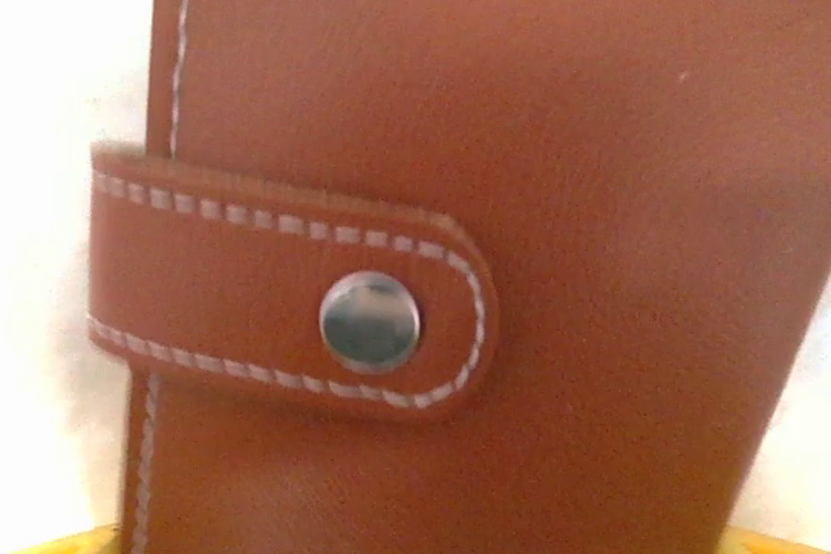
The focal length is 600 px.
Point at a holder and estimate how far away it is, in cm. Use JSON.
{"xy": [501, 181], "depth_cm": 6.2}
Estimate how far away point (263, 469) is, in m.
0.071
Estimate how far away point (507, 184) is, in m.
0.062
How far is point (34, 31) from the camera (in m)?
0.072
